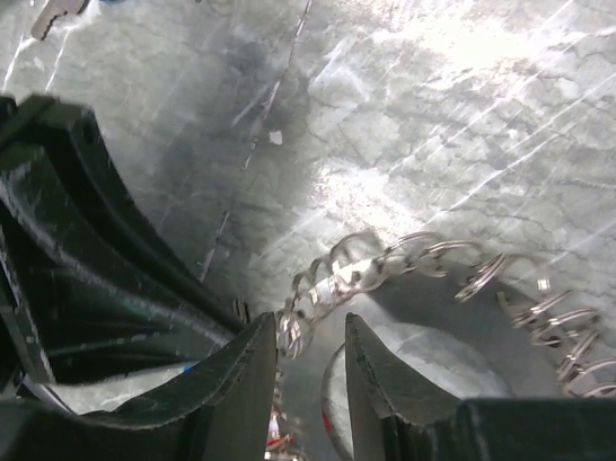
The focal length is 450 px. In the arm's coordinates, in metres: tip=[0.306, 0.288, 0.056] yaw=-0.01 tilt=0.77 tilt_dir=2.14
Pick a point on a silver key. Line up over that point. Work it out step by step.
Silver key: at (41, 28)
Going straight down, the gripper lands at: (360, 290)
Offset right in the picture ≈ -0.182 m
Offset up in the picture ≈ 0.121 m
Picture right, in the arm's axes = (cos(yaw), sin(yaw)) = (cos(-0.01), sin(-0.01)) = (1.000, -0.010)
Picture up, in the arm's axes = (-sin(yaw), cos(yaw)) = (0.010, 1.000)
Move = offset right × picture right + offset up × picture up = -0.182 × (1.000, -0.010) + 0.121 × (0.010, 1.000) = (-0.181, 0.123) m
Target = tip + move = (0.306, 0.288) + (-0.181, 0.123) = (0.125, 0.411) m
Length of the move = √((-0.181)² + 0.123²) = 0.219 m
Lined up already (within 0.02 m)? 0.219 ≥ 0.02, so no
